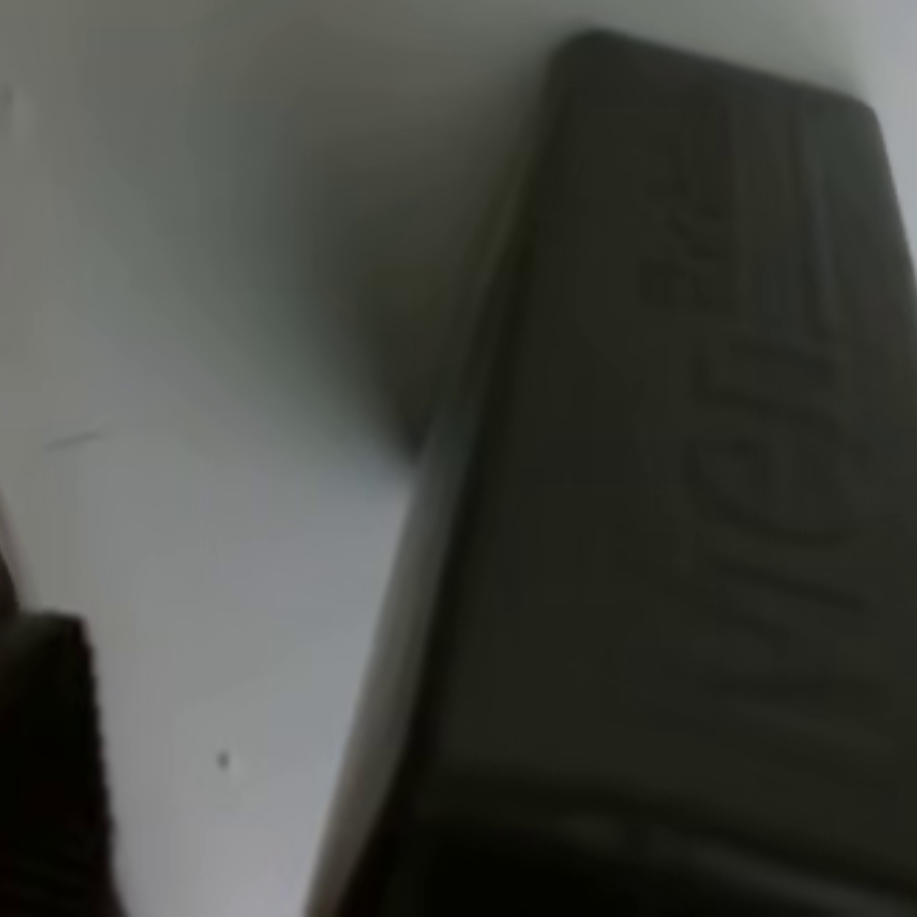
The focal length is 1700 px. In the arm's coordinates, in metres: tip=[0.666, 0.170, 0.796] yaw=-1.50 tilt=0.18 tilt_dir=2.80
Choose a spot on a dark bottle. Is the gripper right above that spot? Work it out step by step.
Dark bottle: pixel (707, 499)
Going straight down, the gripper lands at: (623, 233)
Error right in the image ≈ 0.007 m
Error up in the image ≈ 0.024 m (measured parallel to the ground, though from here the point appears below the landing spot)
Image right, in the arm's axes = (cos(yaw), sin(yaw)) = (cos(-1.50), sin(-1.50)) = (0.071, -0.997)
Image up, in the arm's axes = (-sin(yaw), cos(yaw)) = (0.997, 0.071)
Move = error right × image right + error up × image up = 0.007 × (0.071, -0.997) + 0.024 × (0.997, 0.071) = (0.024, -0.005) m
New position = tip + move = (0.666, 0.170) + (0.024, -0.005) = (0.690, 0.165) m
Length of the move = √(0.024² + (-0.005)²) = 0.025 m
Lined up (within 0.02 m)? 0.025 ≥ 0.02, so no
